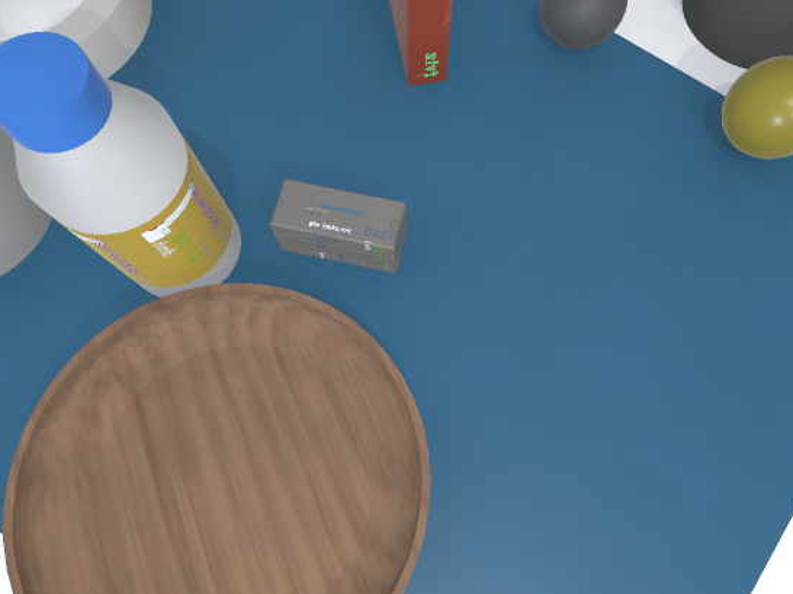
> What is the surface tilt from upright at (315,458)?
90°
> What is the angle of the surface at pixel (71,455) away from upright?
65°
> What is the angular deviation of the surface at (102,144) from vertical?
28°
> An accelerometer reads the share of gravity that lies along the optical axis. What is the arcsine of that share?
71°
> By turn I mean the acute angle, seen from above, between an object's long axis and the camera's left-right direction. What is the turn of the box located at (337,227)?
13°
